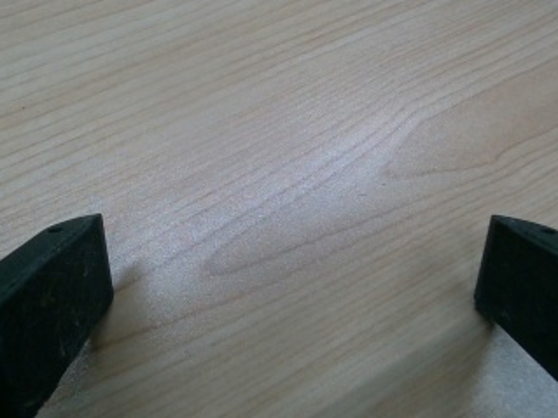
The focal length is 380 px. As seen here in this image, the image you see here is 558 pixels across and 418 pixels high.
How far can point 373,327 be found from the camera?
96mm

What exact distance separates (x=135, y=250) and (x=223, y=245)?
0.024 meters

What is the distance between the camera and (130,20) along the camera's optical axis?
0.140 m

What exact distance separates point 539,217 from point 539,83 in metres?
0.054

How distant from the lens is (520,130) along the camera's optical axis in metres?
0.126

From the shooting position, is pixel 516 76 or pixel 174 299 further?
pixel 516 76

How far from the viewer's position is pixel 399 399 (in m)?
0.090

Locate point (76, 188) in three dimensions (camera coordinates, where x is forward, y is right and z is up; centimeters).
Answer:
(10.9, -6.0, 0.6)

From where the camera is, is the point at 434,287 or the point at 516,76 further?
the point at 516,76

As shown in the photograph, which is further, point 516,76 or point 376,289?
point 516,76

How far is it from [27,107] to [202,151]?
62 millimetres

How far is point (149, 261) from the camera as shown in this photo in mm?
101

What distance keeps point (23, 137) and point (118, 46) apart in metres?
0.047

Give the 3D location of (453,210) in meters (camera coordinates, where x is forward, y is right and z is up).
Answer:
(0.112, 0.050, -0.001)

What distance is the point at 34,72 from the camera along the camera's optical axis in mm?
127

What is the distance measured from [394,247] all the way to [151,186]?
72 millimetres

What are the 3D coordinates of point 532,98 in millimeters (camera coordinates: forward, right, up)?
(133, 85, 37)

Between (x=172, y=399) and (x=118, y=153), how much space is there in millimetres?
72

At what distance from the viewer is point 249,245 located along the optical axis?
0.104 metres

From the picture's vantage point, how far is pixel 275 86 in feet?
0.424

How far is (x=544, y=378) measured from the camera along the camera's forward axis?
94 millimetres
